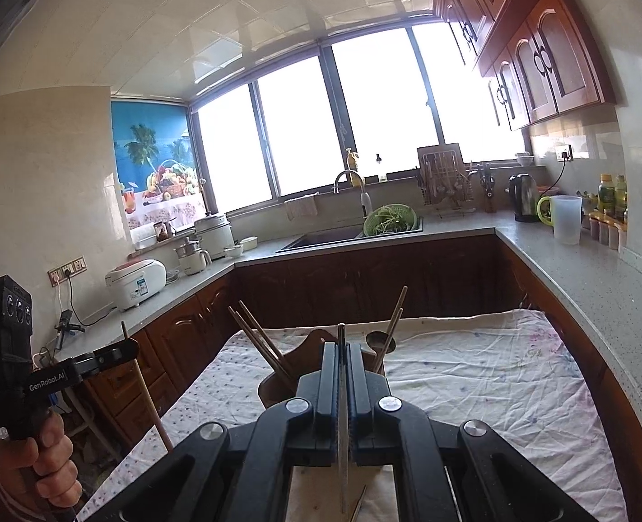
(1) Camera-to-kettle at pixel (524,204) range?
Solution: 1.030m.
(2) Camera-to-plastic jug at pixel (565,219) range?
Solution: 0.669m.
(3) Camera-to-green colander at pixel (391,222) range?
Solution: 1.505m.
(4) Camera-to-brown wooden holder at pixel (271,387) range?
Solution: 0.330m.
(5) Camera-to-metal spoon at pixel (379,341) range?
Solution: 0.293m.
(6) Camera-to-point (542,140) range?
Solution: 1.231m.
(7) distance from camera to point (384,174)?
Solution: 1.791m.
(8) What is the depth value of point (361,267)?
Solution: 1.364m.
